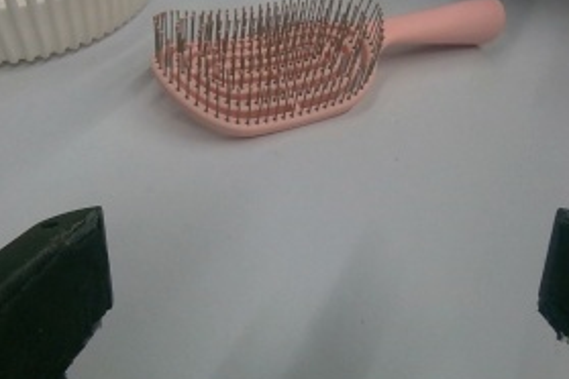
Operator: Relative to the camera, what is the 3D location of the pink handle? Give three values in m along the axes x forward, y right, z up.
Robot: [0.272, 0.110, 0.105]
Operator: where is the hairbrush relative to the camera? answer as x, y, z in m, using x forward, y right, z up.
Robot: [0.230, -0.010, 0.067]
